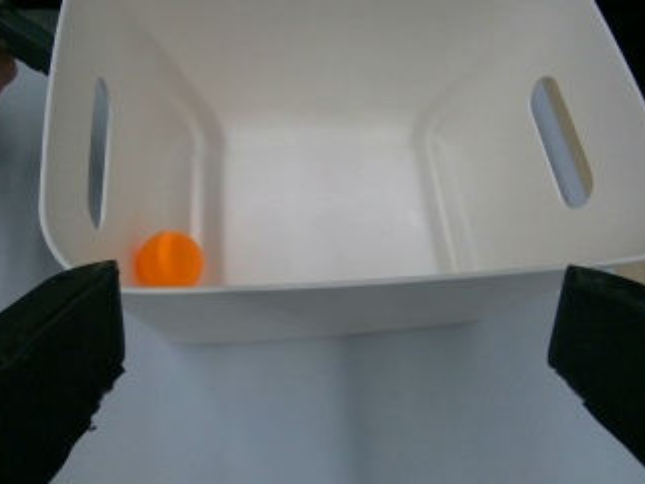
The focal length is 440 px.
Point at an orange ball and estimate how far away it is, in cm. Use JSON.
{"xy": [168, 263], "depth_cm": 24.5}
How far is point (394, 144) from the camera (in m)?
0.36
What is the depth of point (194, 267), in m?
0.26
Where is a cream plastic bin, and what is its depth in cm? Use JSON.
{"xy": [398, 152], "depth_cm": 35.7}
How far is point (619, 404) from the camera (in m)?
0.07
